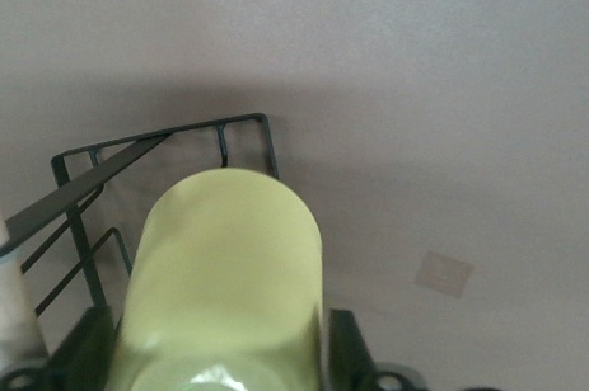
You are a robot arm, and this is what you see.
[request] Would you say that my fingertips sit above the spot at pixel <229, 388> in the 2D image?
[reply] Yes.
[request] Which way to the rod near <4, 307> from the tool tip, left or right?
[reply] Looks like left.
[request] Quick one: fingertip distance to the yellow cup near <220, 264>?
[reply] 0.027 metres away.
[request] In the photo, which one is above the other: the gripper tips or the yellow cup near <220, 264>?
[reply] The yellow cup near <220, 264> appears above the gripper tips in the photo.
